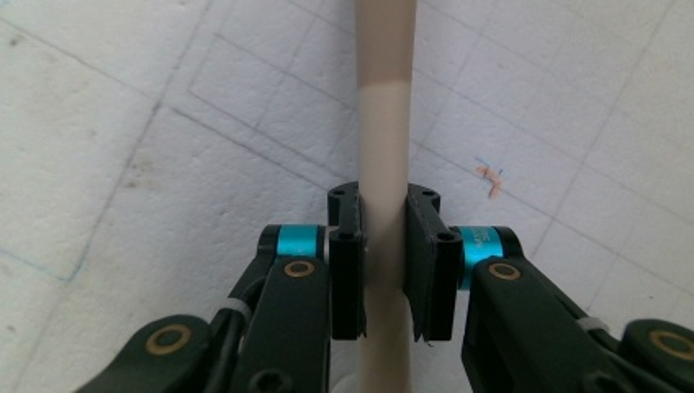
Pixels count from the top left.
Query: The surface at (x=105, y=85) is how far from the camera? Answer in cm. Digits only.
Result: 11.1
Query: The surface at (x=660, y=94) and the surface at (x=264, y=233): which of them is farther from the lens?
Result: surface at (x=660, y=94)
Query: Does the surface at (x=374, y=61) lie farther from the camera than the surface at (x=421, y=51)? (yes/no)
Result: No.
